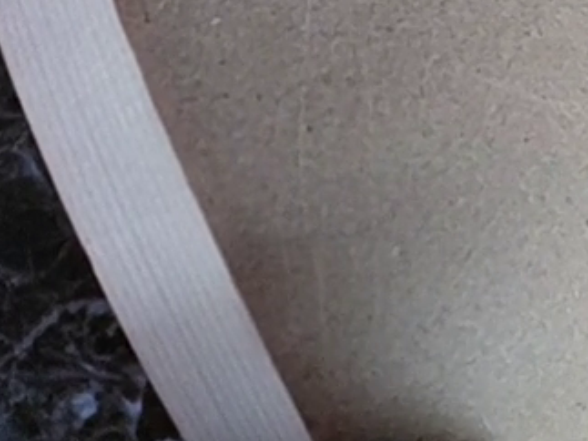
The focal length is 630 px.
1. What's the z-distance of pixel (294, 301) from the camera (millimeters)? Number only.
91
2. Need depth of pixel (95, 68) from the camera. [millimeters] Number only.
73
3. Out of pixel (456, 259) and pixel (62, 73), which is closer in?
pixel (62, 73)
